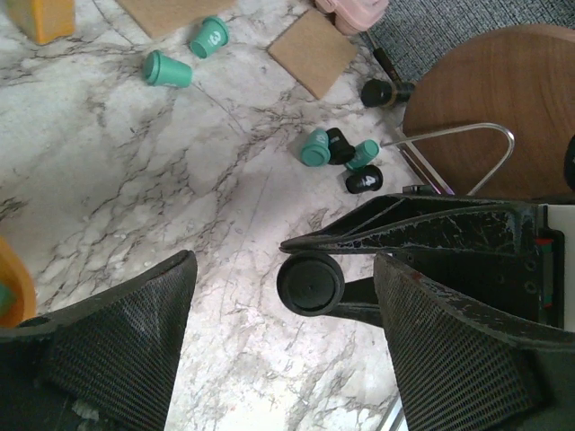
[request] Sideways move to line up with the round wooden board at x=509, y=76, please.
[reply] 26 centimetres right
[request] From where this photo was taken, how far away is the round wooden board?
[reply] ~40 centimetres
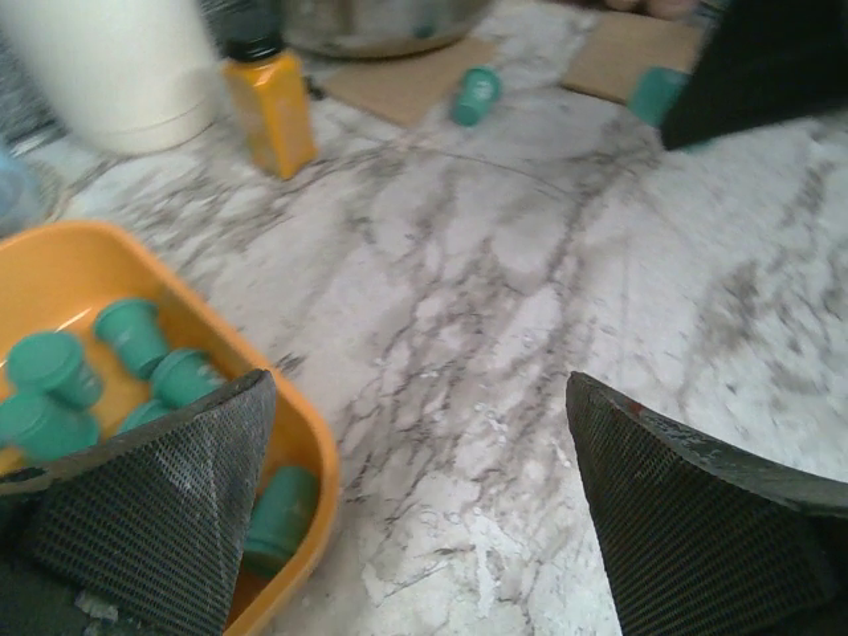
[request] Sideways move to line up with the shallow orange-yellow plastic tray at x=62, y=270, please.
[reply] 20 centimetres left
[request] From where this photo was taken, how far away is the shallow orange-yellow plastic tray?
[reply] ~30 centimetres
